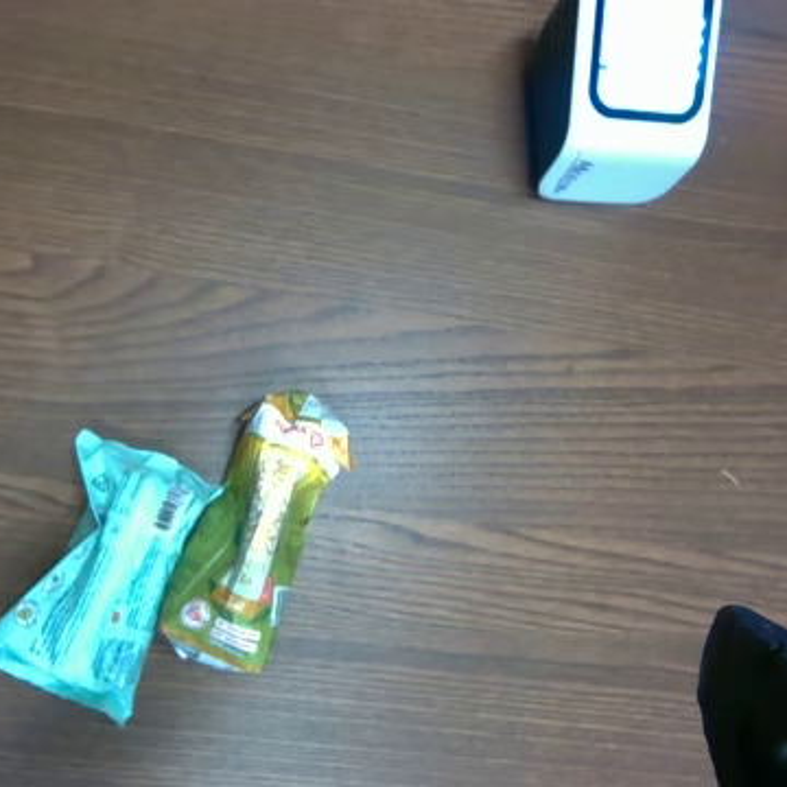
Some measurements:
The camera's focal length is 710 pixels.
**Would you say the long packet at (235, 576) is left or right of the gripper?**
left

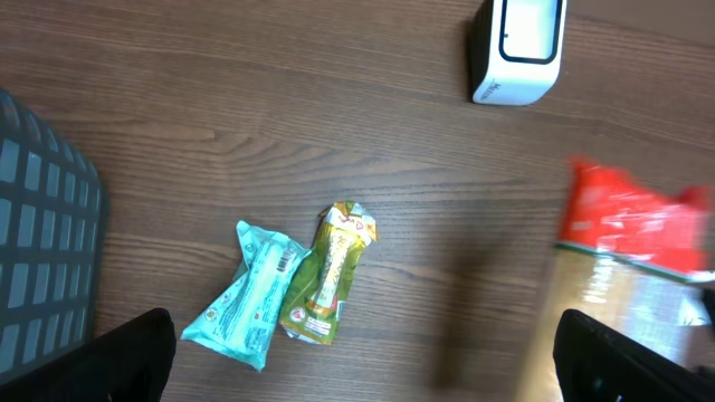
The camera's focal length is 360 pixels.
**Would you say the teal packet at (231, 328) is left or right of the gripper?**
left

